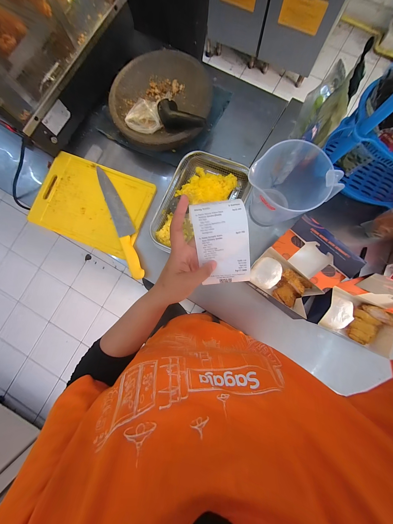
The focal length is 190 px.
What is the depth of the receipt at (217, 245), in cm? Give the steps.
Edges: (219, 201), (219, 283)
Real size across the line of sight ≈ 12.5 cm
Size in pixels = 283 - 201 = 82 px
Depth = focal length × real size / size in pixels = 190 × 12.5 / 82 = 29.0 cm
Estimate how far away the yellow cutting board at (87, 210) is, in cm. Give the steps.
Edges: (42, 183), (142, 224)
Real size across the line of sight ≈ 32.8 cm
Size in pixels = √((142 - 42)² + (224 - 183)²) = 108 px
Depth = focal length × real size / size in pixels = 190 × 32.8 / 108 = 57.7 cm
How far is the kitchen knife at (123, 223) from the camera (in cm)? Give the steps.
Edges: (101, 168), (140, 279)
Real size across the line of sight ≈ 34.5 cm
Size in pixels = √((140 - 101)² + (279 - 168)²) = 118 px
Depth = focal length × real size / size in pixels = 190 × 34.5 / 118 = 55.6 cm
